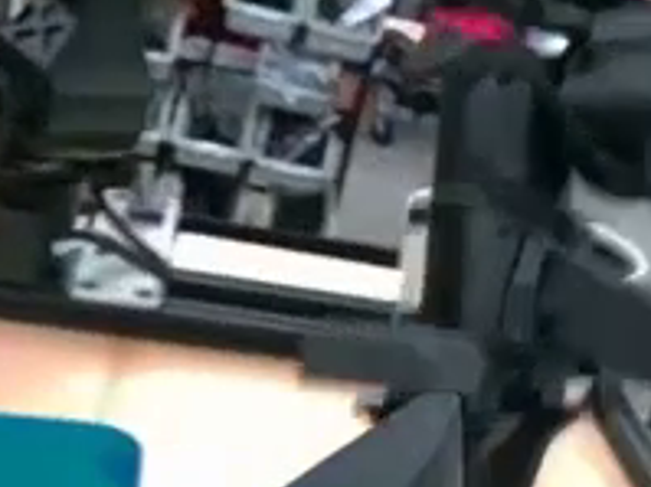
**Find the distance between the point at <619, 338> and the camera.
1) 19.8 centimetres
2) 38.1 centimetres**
2

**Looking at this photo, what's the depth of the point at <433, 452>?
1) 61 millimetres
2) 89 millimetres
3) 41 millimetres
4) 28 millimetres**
2

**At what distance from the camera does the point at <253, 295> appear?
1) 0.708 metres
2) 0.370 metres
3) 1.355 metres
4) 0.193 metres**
1

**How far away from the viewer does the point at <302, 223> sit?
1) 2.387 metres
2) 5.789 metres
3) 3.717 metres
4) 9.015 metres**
1

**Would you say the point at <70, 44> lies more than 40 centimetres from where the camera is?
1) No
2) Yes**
2

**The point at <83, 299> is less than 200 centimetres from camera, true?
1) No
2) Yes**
2

